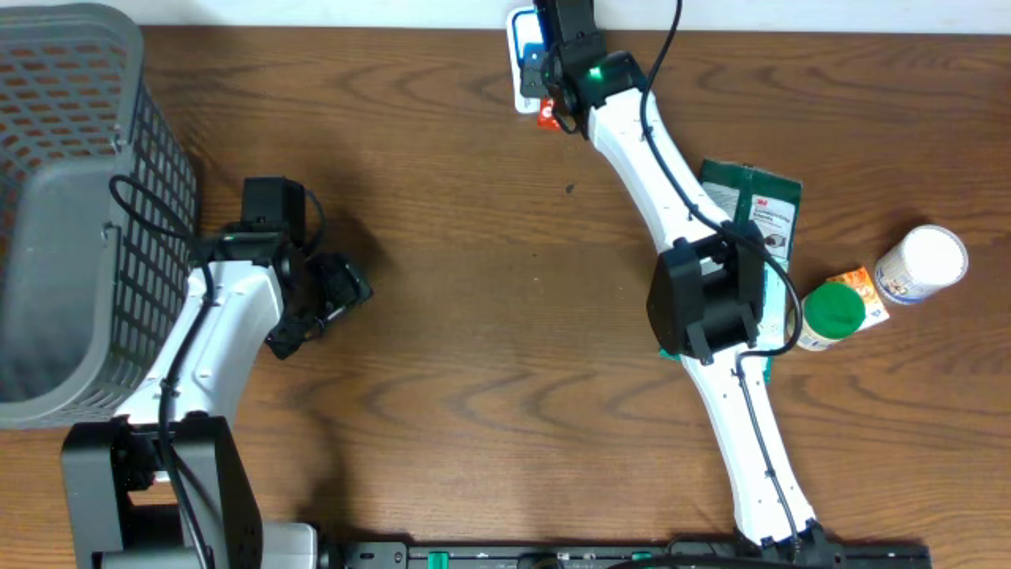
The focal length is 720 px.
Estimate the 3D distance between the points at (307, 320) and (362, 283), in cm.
7.6
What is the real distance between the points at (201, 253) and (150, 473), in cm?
19.8
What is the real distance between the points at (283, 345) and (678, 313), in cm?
41.5
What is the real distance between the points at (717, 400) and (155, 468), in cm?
47.5
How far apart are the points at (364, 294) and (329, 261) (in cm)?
5.2
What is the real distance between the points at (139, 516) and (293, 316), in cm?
29.9
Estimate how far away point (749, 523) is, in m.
0.697
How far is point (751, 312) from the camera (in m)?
0.668
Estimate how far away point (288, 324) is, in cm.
77.8
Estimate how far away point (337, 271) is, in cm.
78.6
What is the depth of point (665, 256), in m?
0.622
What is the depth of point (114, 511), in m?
0.426
